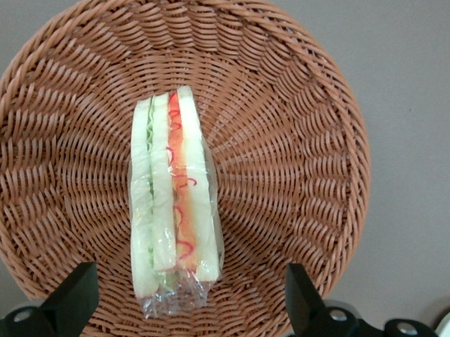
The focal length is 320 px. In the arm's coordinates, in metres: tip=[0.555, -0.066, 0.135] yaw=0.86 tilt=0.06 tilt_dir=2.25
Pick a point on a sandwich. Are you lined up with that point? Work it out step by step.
Sandwich: pixel (173, 211)
Spot straight below the gripper: (195, 261)
Offset right in the image ~ -0.012 m
Offset up in the image ~ 0.025 m
Image right, in the arm's axes = (cos(yaw), sin(yaw)) = (cos(0.86), sin(0.86)) = (0.652, 0.758)
Image up, in the arm's axes = (-sin(yaw), cos(yaw)) = (-0.758, 0.652)
Move = offset right * image right + offset up * image up = -0.012 * (0.652, 0.758) + 0.025 * (-0.758, 0.652) = (-0.027, 0.007) m
Target = tip + move = (0.555, -0.066) + (-0.027, 0.007) = (0.528, -0.059) m
Length of the move = sqrt((-0.027)**2 + 0.007**2) = 0.028 m
Lined up (within 0.02 m)? 0.028 >= 0.02, so no
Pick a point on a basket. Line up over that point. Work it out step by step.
Basket: pixel (298, 129)
Spot straight below the gripper: (195, 261)
Offset right in the image ~ 0.085 m
Offset up in the image ~ 0.070 m
Image right, in the arm's axes = (cos(yaw), sin(yaw)) = (cos(0.86), sin(0.86)) = (0.652, 0.758)
Image up, in the arm's axes = (-sin(yaw), cos(yaw)) = (-0.758, 0.652)
Move = offset right * image right + offset up * image up = 0.085 * (0.652, 0.758) + 0.070 * (-0.758, 0.652) = (0.002, 0.110) m
Target = tip + move = (0.555, -0.066) + (0.002, 0.110) = (0.557, 0.044) m
Length of the move = sqrt(0.002**2 + 0.110**2) = 0.110 m
Lined up before moving (within 0.02 m)? 0.110 >= 0.02, so no
